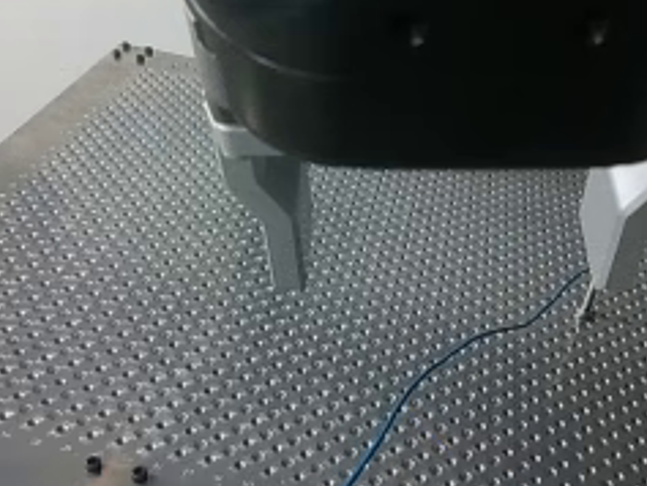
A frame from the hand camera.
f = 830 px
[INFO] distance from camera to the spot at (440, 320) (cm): 71
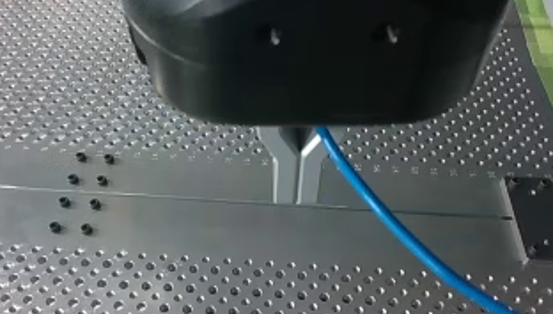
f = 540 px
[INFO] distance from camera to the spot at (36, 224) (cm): 51
